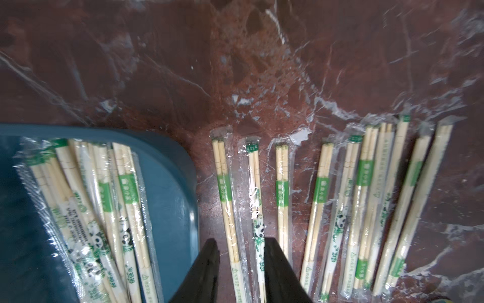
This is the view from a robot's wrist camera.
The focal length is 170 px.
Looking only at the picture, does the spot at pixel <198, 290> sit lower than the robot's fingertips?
yes
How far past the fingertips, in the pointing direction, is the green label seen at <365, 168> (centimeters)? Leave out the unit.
8.4
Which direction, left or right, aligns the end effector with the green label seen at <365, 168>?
right
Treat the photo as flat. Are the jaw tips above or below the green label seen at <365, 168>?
below
